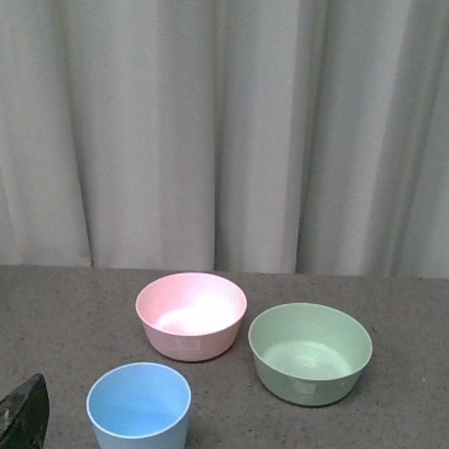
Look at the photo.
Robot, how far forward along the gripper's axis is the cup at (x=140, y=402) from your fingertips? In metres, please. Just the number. 0.233
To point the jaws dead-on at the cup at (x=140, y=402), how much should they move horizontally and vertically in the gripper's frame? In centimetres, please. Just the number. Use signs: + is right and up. -6.1, -23.0
